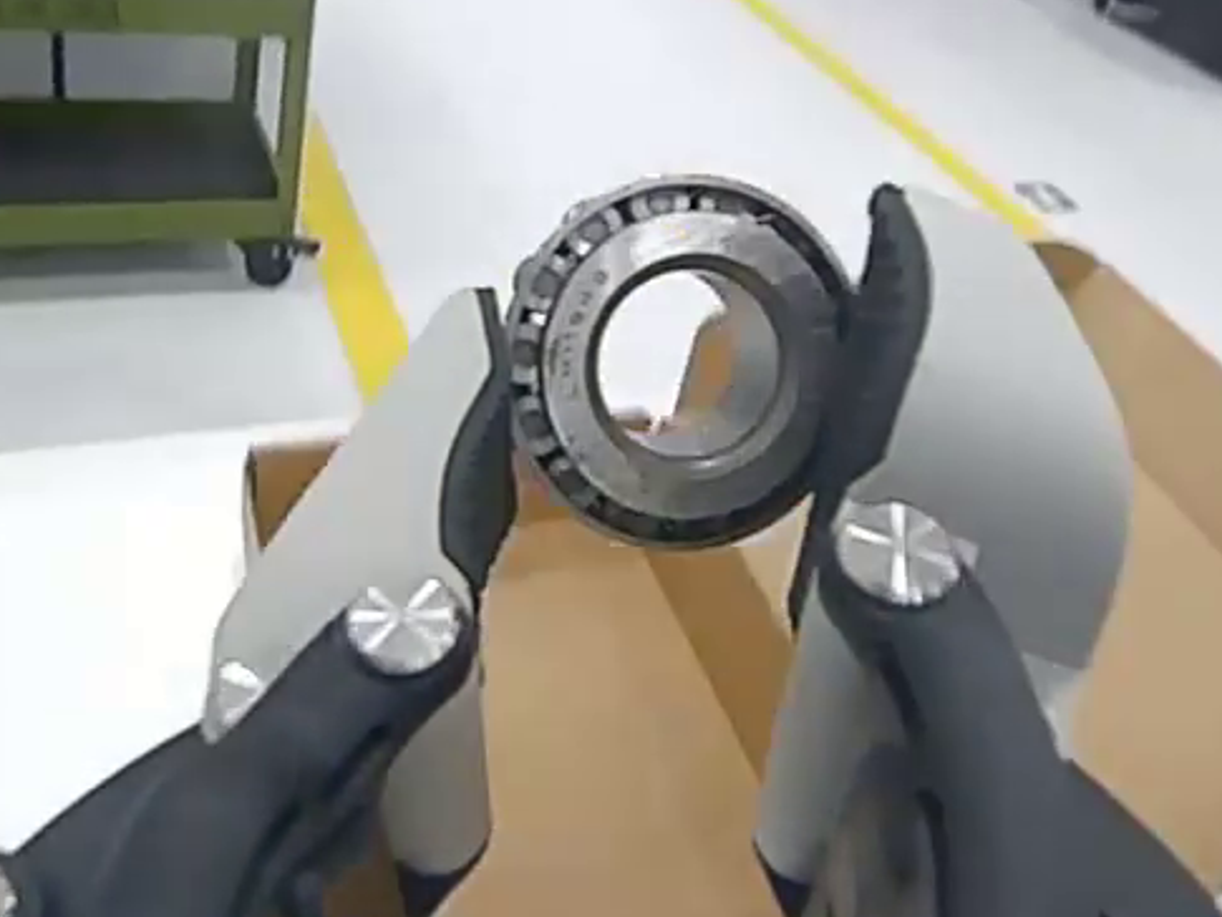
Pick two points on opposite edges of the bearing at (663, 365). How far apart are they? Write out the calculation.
Real span ≈ 4.0 cm
Endpoints: (626, 539), (705, 177)
Span in the image = √((705 − 626)² + (539 − 177)²) = 371 px
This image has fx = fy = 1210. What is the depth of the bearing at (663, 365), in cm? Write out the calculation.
Distance = focal length × real span / span in the image = 1210 × 4.0 / 371 = 13.0 cm
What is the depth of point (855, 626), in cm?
8.8
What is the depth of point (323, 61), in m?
2.48
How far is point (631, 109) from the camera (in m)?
2.56
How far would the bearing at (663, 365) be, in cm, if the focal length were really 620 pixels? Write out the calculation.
Distance = focal length × real span / span in the image = 620 × 4.0 / 371 = 6.7 cm
